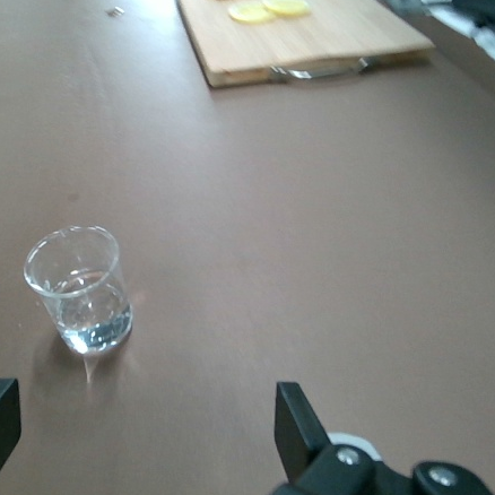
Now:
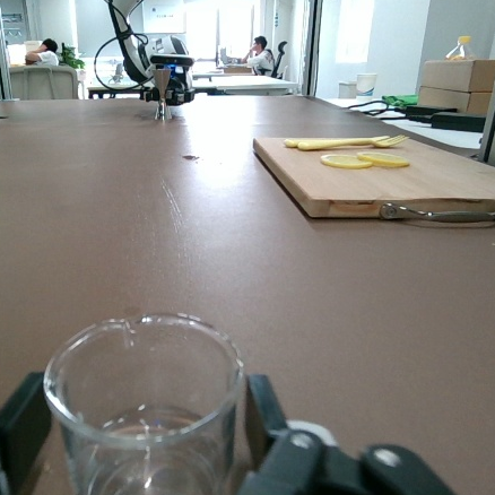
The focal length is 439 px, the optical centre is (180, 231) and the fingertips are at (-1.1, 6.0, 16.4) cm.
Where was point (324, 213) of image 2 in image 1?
[223, 82]
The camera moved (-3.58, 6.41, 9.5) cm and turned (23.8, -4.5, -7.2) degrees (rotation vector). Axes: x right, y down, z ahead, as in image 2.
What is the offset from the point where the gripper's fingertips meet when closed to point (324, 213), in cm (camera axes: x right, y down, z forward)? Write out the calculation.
Same point in image 1: (223, 82)
Lens distortion: small
With the camera's turn undone = (223, 82) rotated by (-23.8, 4.5, 7.2) degrees = (262, 277)
Disparity in y = 277 - 213 = 64 px
Pixels from centre = 277 - 231 = 46 px
Depth = (focal length * move down - pixels from centre * move ahead) / disparity = (439 * 6.41 - 46 * 9.5) / 64 = (2813.99 - 437) / 64 = 2376.99 / 64 = 37.1 cm
Right of the camera = (x - centre x) * depth / focal length = (324 - 180) * 37.1 / 439 = 12.2 cm
Down from the camera = (y - centre y) * depth / focal length = (213 - 231) * 37.1 / 439 = -1.5 cm
Offset = (right, down, depth) - fingertips = (12.2, -1.5, 37.1) - (-1.1, 6.0, 16.4) = (13.3, -7.5, 20.7) cm
Between the fingers? no
